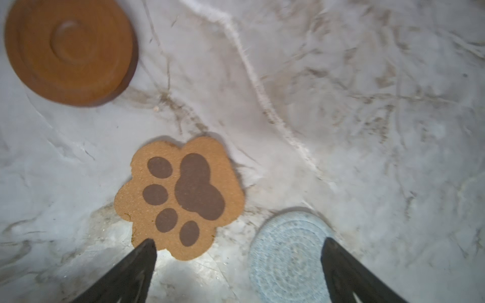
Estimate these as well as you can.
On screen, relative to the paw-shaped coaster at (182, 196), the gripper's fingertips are lower.
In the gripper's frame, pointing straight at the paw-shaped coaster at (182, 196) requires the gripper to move down.
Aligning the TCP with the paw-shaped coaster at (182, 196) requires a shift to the left.
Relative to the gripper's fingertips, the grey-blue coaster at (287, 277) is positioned 5.3 centimetres right, 11.4 centimetres down and 4.8 centimetres forward.
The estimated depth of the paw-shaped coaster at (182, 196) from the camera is 17.2 centimetres.
